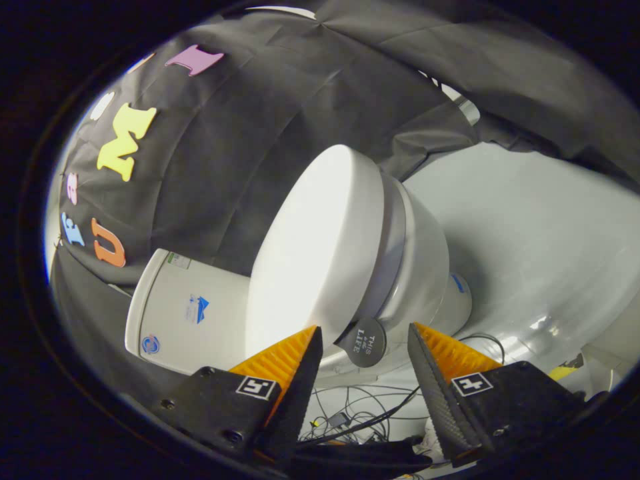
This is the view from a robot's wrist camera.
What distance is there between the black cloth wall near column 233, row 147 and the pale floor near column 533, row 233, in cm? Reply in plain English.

distance from the black cloth wall near column 233, row 147 to the pale floor near column 533, row 233 is roughly 113.9 cm

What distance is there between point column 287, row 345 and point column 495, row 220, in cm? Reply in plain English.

distance from point column 287, row 345 to point column 495, row 220 is roughly 62.3 cm

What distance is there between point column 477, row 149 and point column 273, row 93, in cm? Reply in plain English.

distance from point column 477, row 149 to point column 273, row 93 is roughly 90.7 cm

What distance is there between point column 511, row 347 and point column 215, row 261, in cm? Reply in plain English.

distance from point column 511, row 347 to point column 215, row 261 is roughly 136.9 cm

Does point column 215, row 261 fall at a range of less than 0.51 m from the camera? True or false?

false

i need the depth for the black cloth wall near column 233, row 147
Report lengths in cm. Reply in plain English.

From where the picture was taken, the black cloth wall near column 233, row 147 is about 82.0 cm away.

